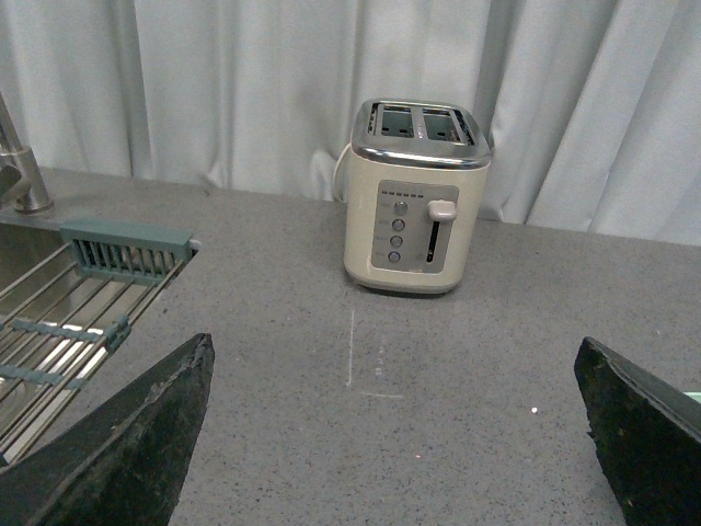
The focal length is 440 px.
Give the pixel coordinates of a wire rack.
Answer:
(66, 318)

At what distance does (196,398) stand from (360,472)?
291 mm

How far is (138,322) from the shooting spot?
0.47 meters

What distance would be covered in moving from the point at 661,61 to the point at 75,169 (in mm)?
956

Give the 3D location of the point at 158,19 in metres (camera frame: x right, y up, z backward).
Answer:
(-0.281, 0.366, -0.634)

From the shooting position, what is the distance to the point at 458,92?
61.7 centimetres

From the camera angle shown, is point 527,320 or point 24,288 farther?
point 24,288

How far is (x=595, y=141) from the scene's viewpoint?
620mm

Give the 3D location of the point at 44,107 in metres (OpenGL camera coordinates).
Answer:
(-0.522, 0.275, -0.739)

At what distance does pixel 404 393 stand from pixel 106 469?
0.37m

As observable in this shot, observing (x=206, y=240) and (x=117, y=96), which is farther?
(x=117, y=96)

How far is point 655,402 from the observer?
0.248ft

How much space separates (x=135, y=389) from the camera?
0.08m

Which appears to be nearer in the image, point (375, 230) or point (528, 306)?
point (375, 230)

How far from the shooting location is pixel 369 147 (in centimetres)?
44.9

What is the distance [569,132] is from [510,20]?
0.17m

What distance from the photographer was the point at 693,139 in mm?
604

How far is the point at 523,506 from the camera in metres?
0.33
